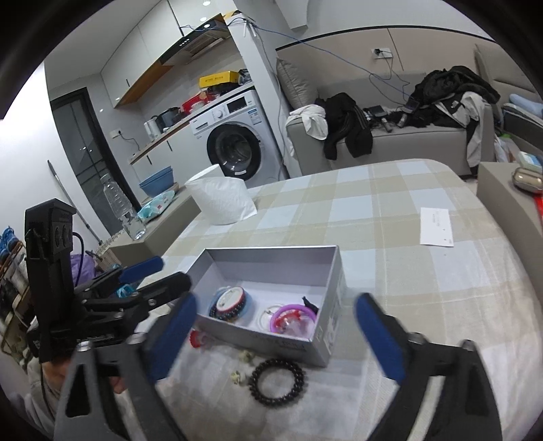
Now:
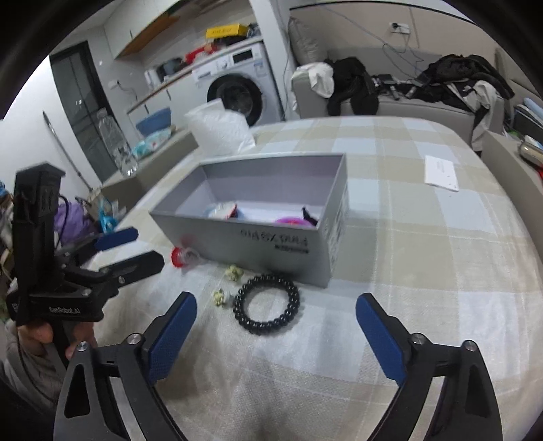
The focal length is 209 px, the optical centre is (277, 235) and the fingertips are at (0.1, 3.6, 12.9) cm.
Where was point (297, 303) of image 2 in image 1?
[302, 382]
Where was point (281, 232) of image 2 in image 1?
[283, 339]
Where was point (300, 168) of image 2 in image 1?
[299, 257]
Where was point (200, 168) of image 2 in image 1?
[206, 252]
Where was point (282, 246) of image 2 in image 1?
[284, 346]
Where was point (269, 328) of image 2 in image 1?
[280, 403]
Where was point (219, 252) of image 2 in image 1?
[233, 340]
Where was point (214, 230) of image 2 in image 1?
[227, 325]
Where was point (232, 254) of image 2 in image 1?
[244, 341]
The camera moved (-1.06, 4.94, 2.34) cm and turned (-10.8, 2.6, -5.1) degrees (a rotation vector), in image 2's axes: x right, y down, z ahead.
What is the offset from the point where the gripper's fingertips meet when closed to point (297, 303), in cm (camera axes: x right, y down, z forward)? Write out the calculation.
In image 1: (302, 382)
Lens distortion: too large to triangulate
Estimated depth: about 14.6 cm
Right of the camera = (x - centre x) * depth / focal length = (297 - 277) * 14.6 / 209 = 1.4 cm
Down from the camera = (y - centre y) * depth / focal length = (303 - 235) * 14.6 / 209 = 4.8 cm
Offset = (right, down, depth) - fingertips = (1.4, 4.8, 14.6) - (0.1, 3.6, 12.9) = (1.3, 1.2, 1.7) cm
If I closed now, would that point be between the fingertips? maybe
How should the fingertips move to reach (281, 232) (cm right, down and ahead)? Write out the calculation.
In image 1: (283, 339)
Lens distortion: too large to triangulate
Estimated depth: about 12.5 cm
Right of the camera = (x - centre x) * depth / focal length = (281 - 277) * 12.5 / 209 = 0.2 cm
Down from the camera = (y - centre y) * depth / focal length = (232 - 235) * 12.5 / 209 = -0.2 cm
Offset = (right, down, depth) - fingertips = (0.2, -0.2, 12.5) - (0.1, 3.6, 12.9) = (0.1, -3.8, -0.4) cm
If I closed now, would that point be between the fingertips? no
